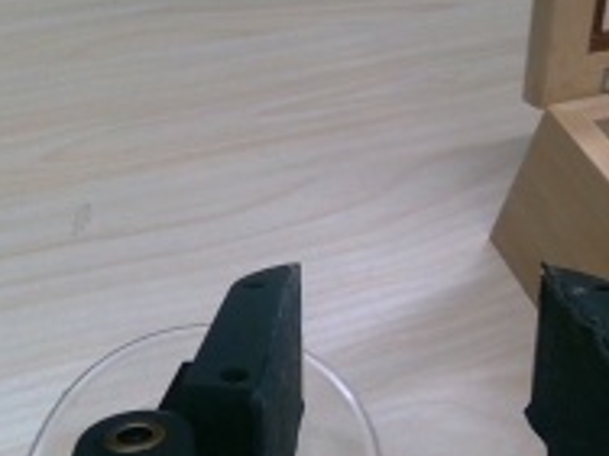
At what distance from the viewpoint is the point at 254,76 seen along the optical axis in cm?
36.7

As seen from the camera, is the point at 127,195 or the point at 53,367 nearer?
the point at 53,367

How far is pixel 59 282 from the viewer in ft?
0.912

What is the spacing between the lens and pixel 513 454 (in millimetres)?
240

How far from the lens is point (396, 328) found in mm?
272

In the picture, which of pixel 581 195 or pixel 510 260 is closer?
pixel 581 195

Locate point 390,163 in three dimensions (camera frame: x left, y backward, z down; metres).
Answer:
(-0.041, -0.333, -0.030)

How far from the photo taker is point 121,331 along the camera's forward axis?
265mm

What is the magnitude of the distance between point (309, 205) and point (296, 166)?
2.4cm

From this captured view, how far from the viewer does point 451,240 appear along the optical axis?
0.995 ft

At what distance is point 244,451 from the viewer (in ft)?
0.244

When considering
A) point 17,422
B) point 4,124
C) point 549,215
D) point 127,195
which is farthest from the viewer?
point 4,124

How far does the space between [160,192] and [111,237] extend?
0.102ft

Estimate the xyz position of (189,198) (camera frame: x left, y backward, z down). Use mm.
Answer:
(49, -310, -12)

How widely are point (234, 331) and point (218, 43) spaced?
0.318m

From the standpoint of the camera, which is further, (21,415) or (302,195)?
(302,195)

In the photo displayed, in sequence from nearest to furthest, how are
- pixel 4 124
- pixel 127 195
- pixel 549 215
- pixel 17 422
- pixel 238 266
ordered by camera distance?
pixel 17 422 → pixel 549 215 → pixel 238 266 → pixel 127 195 → pixel 4 124

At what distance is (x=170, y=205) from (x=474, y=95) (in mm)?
170

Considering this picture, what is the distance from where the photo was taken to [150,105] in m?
0.347

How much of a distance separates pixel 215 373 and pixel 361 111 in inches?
11.44

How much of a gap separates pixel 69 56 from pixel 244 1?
10.2 centimetres

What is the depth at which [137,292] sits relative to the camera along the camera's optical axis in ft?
0.908

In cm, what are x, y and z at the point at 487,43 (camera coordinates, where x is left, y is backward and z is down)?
(-10.4, -40.0, -10.4)
